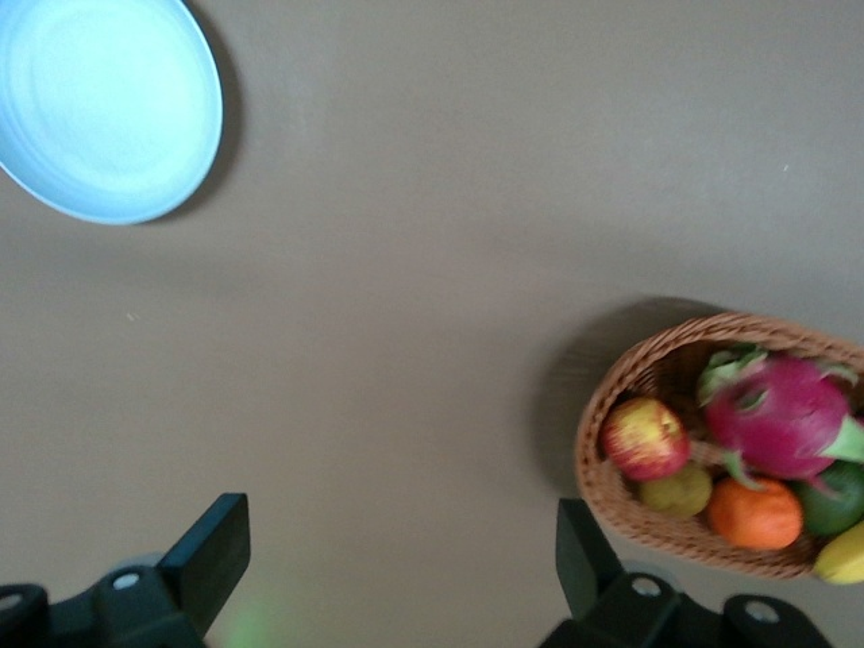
Prompt: Dragging the blue plate located at (112, 95) to the left in the image: toward the centre or away from the centre?
Response: away from the centre

Prompt: Does a leftward nudge carry the apple away from the centre or toward the centre of the image?
Response: toward the centre

